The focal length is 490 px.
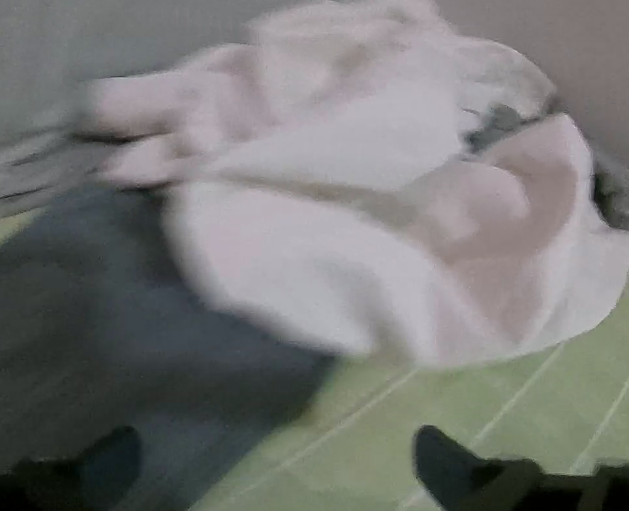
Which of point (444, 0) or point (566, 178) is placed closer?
point (566, 178)

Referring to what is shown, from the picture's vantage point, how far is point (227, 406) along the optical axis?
21.4 centimetres

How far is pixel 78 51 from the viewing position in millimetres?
316

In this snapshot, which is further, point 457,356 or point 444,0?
point 444,0

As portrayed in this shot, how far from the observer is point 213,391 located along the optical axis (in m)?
0.219

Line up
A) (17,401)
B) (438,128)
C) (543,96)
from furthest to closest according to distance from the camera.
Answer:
1. (543,96)
2. (438,128)
3. (17,401)

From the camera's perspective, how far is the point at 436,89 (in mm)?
282

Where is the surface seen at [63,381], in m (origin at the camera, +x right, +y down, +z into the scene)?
(-0.125, 0.061, 0.213)

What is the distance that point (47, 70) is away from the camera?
1.004 feet

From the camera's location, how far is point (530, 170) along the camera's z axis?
0.252m

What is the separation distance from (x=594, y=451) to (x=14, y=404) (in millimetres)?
299

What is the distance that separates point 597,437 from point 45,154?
42.8 centimetres

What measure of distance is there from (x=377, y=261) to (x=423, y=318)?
0.117ft

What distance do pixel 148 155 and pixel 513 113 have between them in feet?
0.883

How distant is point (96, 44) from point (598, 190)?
1.287 ft

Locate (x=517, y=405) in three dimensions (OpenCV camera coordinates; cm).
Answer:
(10.7, 7.5, 22.9)

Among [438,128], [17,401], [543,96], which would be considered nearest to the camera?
[17,401]

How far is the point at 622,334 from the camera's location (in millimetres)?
274

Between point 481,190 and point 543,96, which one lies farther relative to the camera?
point 543,96

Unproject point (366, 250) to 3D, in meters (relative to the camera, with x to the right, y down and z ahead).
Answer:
(0.024, -0.003, 0.224)

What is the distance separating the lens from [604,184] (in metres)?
0.316

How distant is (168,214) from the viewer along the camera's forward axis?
315 mm

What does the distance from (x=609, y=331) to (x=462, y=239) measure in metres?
0.137
